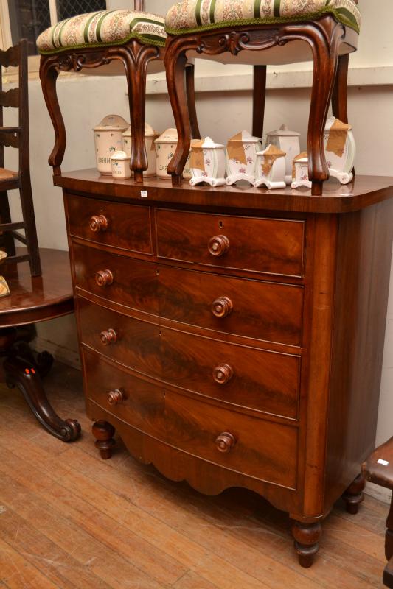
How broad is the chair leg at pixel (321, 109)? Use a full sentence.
The width across the chair leg at pixel (321, 109) works out to 0.05 meters.

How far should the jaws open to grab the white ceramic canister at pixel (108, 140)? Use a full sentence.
Width-wise, the white ceramic canister at pixel (108, 140) comes in at 0.10 meters.

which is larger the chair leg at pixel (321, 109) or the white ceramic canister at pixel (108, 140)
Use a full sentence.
Looking at the chair leg at pixel (321, 109) and the white ceramic canister at pixel (108, 140), the one that is larger in reality is the chair leg.

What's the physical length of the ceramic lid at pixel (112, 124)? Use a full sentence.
End to end, the ceramic lid at pixel (112, 124) spans about 0.12 meters.

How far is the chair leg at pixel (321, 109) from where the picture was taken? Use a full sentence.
The range from the camera to the chair leg at pixel (321, 109) is 2.34 meters.

